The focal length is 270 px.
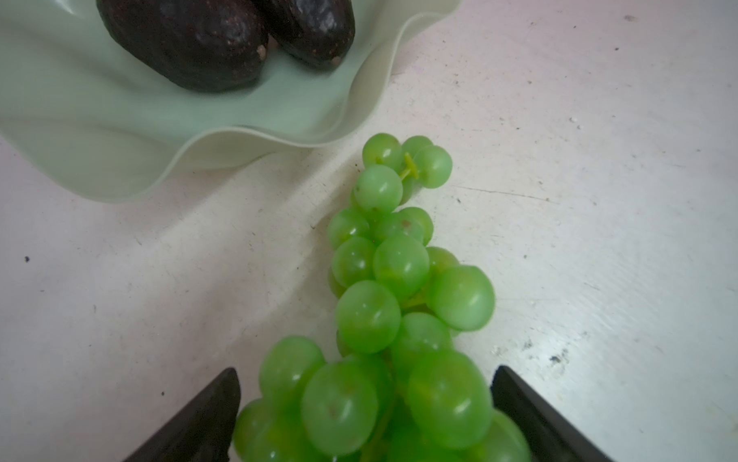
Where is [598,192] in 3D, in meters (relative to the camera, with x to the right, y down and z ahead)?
(0.120, -0.019, 0.145)

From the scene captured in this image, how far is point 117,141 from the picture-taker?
0.108 metres

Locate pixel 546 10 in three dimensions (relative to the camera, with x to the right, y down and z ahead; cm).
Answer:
(12.4, -14.4, 19.3)

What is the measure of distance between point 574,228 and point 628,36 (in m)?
0.143

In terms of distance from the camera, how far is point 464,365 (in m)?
0.062

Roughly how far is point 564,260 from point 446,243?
2.19 inches

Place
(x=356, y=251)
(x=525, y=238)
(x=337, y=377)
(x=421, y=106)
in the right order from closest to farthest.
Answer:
(x=337, y=377), (x=356, y=251), (x=525, y=238), (x=421, y=106)

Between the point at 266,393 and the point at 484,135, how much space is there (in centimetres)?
15.7

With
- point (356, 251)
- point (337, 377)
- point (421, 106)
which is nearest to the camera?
point (337, 377)

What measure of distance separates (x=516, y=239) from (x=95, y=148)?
18.1 centimetres

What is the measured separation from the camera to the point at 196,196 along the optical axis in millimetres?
149

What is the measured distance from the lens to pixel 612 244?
5.32 inches

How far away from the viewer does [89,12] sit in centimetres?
15.1

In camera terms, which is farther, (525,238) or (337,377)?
(525,238)

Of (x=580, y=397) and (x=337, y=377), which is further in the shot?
(x=580, y=397)

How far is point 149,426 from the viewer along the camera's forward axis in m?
0.113

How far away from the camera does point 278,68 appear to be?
17.5cm

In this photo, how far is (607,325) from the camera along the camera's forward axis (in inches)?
4.84

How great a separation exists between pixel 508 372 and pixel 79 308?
19.1 cm

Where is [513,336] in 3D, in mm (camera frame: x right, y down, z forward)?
(64, 44, 122)

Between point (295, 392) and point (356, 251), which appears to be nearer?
point (295, 392)

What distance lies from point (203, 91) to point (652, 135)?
0.854 feet

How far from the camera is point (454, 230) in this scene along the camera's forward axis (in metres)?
0.140
